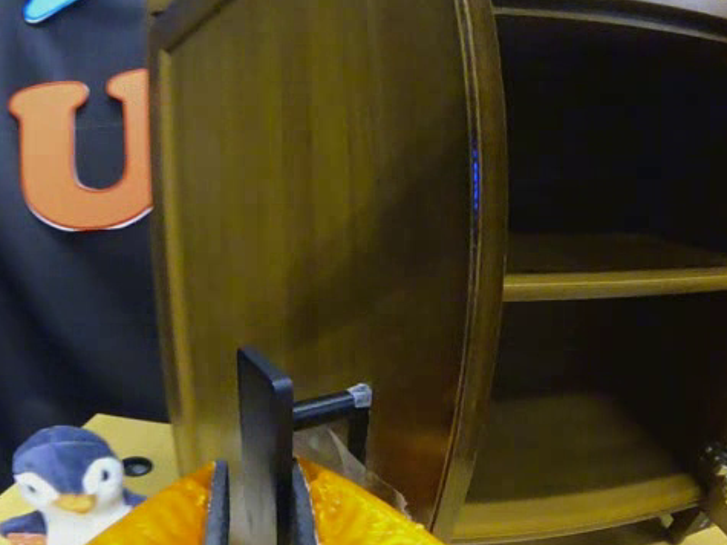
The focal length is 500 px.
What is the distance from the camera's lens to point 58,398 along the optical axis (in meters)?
0.80

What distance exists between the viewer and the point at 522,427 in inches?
23.63

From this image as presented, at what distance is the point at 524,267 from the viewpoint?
0.38 metres

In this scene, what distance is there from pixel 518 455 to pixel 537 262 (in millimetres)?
293

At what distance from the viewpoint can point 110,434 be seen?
0.69m

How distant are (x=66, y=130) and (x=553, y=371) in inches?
35.09

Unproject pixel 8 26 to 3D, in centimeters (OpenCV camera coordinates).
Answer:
(-60.8, -50.1, 59.4)

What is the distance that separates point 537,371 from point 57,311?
2.677ft

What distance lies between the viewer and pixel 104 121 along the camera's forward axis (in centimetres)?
66.8

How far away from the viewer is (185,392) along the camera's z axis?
334 mm

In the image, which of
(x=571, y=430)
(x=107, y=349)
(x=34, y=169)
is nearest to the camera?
(x=571, y=430)

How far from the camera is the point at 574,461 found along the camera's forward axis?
50.7 centimetres

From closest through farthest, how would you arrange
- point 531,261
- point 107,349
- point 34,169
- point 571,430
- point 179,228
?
point 179,228, point 531,261, point 571,430, point 34,169, point 107,349

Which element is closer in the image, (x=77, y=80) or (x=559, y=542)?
(x=559, y=542)

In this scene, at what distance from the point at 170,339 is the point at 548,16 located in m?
0.37

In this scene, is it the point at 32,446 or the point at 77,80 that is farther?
the point at 77,80

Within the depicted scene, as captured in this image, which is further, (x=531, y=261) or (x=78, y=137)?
(x=78, y=137)

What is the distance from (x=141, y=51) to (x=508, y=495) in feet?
2.82

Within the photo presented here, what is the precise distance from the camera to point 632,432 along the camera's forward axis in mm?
552

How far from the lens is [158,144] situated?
0.30m

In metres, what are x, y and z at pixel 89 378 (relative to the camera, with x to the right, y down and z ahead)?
(-0.503, 0.238, 0.796)

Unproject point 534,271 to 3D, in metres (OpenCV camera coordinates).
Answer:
(0.131, 0.001, 0.357)

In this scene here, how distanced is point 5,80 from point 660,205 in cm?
103.1
